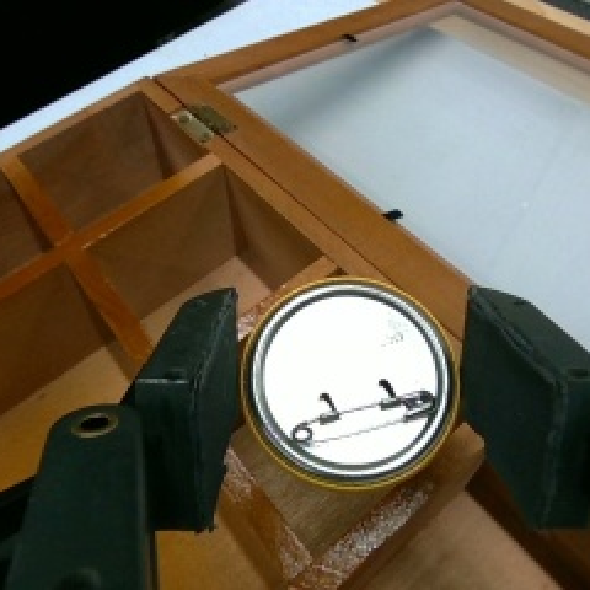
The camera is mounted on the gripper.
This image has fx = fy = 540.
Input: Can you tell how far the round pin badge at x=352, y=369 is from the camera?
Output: 9.1 cm
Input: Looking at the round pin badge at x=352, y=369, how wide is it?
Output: 3.6 cm
